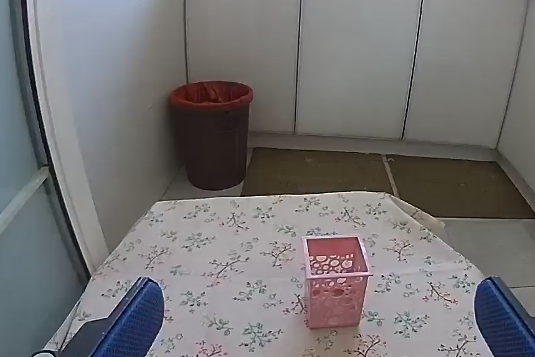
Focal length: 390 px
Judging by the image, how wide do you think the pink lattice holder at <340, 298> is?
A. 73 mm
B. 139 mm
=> A. 73 mm
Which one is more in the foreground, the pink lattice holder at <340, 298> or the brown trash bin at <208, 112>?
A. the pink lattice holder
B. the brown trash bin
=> A. the pink lattice holder
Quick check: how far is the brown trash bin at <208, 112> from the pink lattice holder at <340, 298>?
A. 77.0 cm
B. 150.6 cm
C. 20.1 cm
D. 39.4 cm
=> A. 77.0 cm
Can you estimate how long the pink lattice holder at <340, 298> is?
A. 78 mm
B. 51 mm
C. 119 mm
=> C. 119 mm
